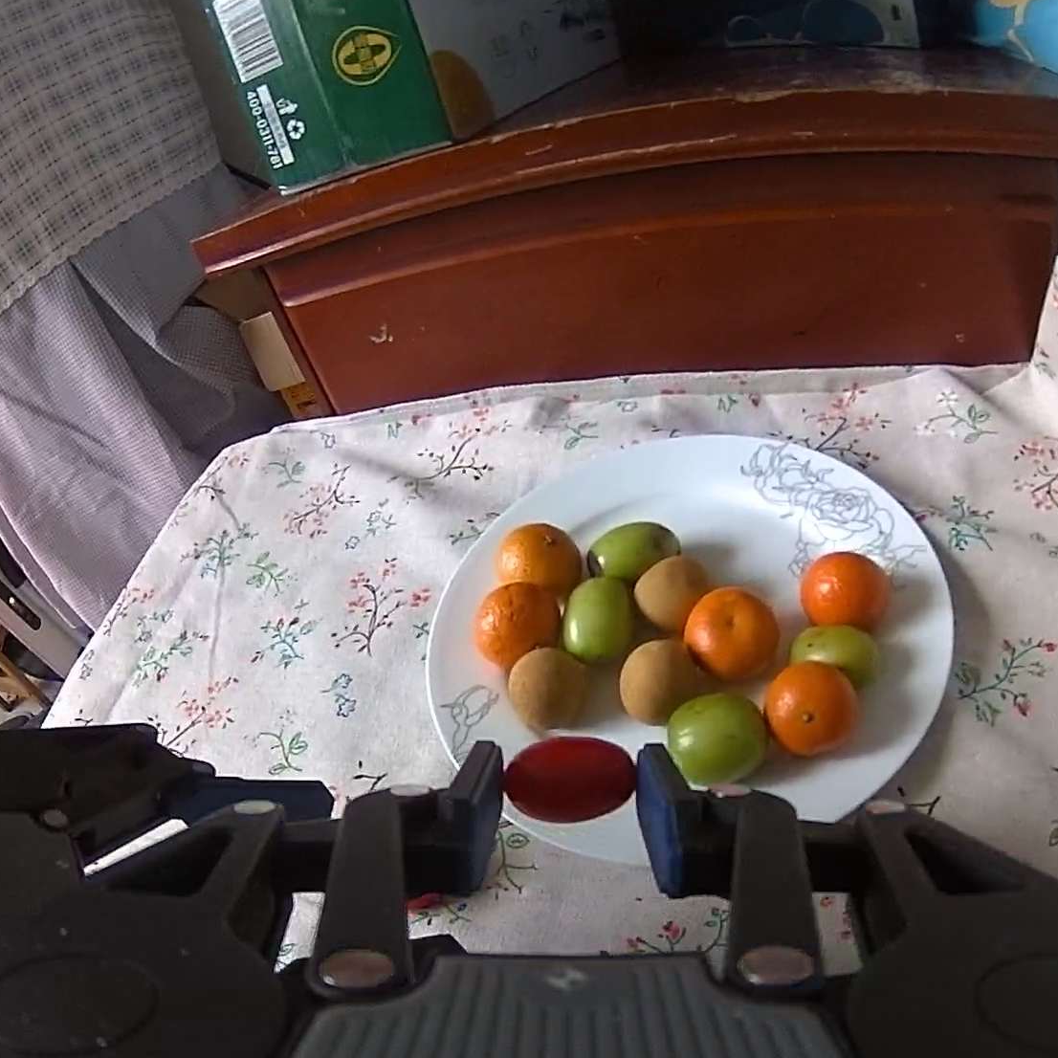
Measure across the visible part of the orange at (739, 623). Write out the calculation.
True size ≈ 3.1 cm
Endpoints: (708, 671), (757, 597)
Apparent size = √((757 - 708)² + (671 - 597)²) = 89 px
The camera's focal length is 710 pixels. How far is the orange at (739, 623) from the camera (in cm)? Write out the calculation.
Depth = focal length × true size / apparent size = 710 × 3.1 / 89 = 24.7 cm
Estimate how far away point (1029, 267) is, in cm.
26.8
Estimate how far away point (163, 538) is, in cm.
43.4
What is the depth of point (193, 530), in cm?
42.6
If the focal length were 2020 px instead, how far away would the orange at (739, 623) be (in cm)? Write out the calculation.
Depth = focal length × true size / apparent size = 2020 × 3.1 / 89 = 70.4 cm
